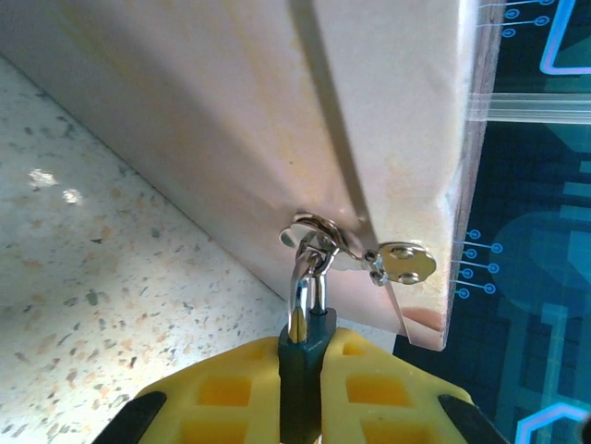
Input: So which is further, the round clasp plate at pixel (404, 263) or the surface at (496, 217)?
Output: The surface at (496, 217) is farther.
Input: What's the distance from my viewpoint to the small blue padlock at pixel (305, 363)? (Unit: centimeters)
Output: The depth is 7.5 centimeters.
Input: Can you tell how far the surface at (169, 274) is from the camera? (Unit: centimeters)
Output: Its depth is about 12.4 centimeters.
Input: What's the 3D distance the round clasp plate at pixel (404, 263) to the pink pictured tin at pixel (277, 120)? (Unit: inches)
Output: approx 1.6 inches
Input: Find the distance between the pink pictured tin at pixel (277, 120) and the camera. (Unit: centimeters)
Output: 5.4 centimeters.
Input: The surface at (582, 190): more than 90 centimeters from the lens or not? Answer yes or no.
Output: no
